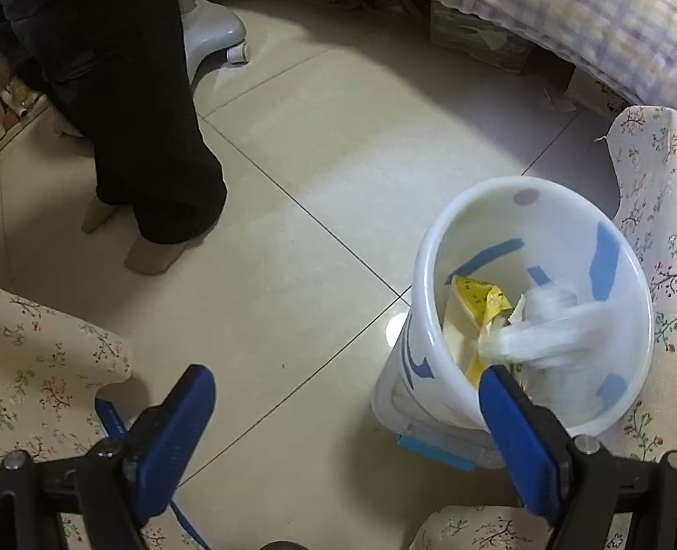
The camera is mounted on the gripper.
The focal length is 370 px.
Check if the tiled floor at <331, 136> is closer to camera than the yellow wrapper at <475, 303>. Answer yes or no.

No

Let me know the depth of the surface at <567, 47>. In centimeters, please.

43.2 centimeters

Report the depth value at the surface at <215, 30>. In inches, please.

29.5 inches

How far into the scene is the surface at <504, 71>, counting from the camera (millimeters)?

775 millimeters

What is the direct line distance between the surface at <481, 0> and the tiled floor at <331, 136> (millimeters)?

396 millimeters

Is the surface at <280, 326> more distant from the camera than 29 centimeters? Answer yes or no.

Yes

